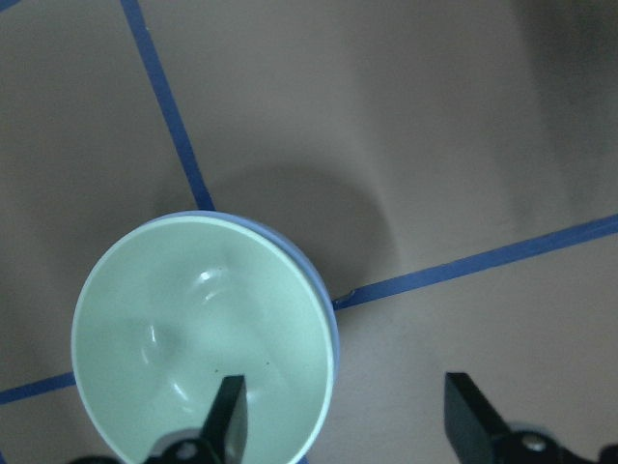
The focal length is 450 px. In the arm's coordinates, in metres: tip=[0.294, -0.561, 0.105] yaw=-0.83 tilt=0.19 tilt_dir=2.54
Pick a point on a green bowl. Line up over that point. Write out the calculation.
Green bowl: pixel (193, 329)
Where the gripper would land: (366, 300)
Error right in the picture ≈ -0.106 m
Error up in the picture ≈ -0.018 m
Picture right, in the arm's axes = (cos(yaw), sin(yaw)) = (cos(-0.83), sin(-0.83)) = (0.675, -0.738)
Picture up, in the arm's axes = (-sin(yaw), cos(yaw)) = (0.738, 0.675)
Move = error right × picture right + error up × picture up = -0.106 × (0.675, -0.738) + (-0.018) × (0.738, 0.675) = (-0.085, 0.066) m
Target = tip + move = (0.294, -0.561) + (-0.085, 0.066) = (0.209, -0.495) m
Length of the move = √((-0.085)² + 0.066²) = 0.108 m
Already lined up (within 0.02 m)? 0.108 ≥ 0.02, so no
